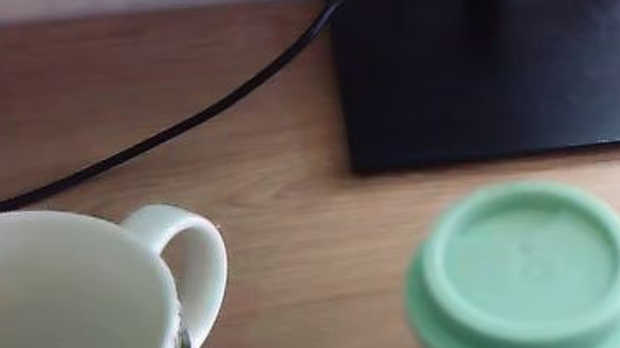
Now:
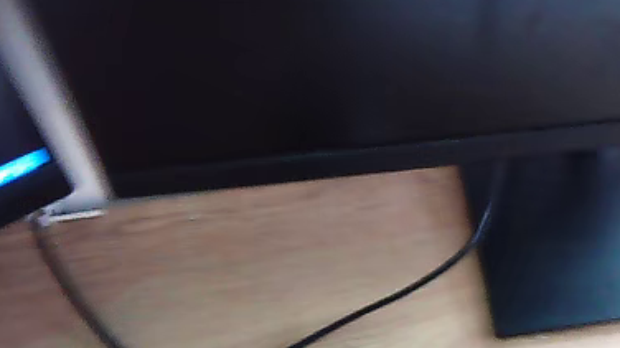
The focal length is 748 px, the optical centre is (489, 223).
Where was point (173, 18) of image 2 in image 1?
out of view
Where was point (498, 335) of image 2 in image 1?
[356, 172]
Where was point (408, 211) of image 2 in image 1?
[254, 50]
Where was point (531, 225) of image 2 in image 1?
[410, 59]
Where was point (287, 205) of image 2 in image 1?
[95, 41]
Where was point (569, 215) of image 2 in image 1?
[460, 51]
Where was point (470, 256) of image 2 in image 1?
[330, 94]
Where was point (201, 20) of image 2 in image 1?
out of view
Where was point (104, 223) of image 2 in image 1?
out of view
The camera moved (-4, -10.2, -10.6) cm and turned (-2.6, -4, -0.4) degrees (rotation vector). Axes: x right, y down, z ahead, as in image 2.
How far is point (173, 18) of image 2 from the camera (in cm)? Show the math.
Same point in image 1: out of view, so can't triangulate
Depth by eye ~ 27.6 cm
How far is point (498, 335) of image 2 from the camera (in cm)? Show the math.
Same point in image 1: (356, 172)
Lens distortion: small
Corrected for the turn = (356, 172) rotated by (2.6, 4, 0.4) degrees = (409, 138)
Disparity in y = 138 - 335 = -197 px
Pixels from centre = 138 - 223 = -85 px
Depth = (focal length * move down - pixels from centre * move ahead) / disparity = (748 * (-10.2) - (-85) * (-10.6)) / (-197) = (-7629.6 - 901) / (-197) = -8530.6 / (-197) = 43.3 cm
